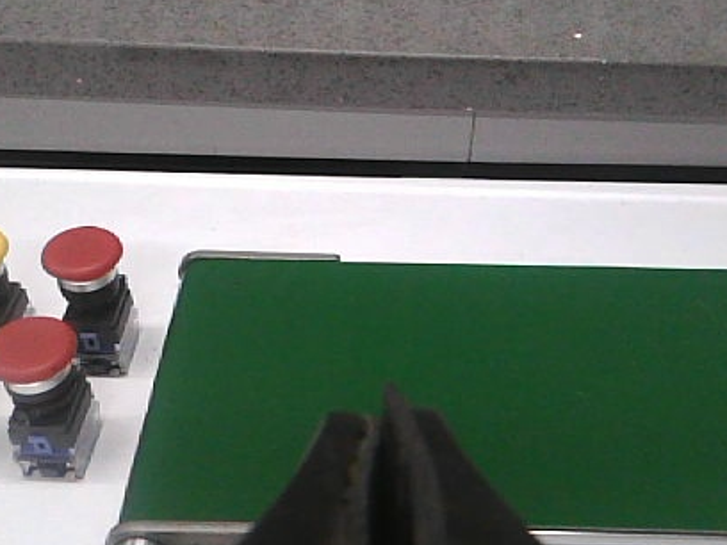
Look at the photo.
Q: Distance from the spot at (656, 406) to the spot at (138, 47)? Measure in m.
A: 0.373 meters
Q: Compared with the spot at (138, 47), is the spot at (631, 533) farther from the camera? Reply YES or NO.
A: NO
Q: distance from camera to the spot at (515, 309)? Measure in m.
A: 0.415 meters
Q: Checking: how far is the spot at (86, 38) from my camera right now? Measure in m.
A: 0.547 meters
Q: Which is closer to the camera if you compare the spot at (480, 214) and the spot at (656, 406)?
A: the spot at (656, 406)
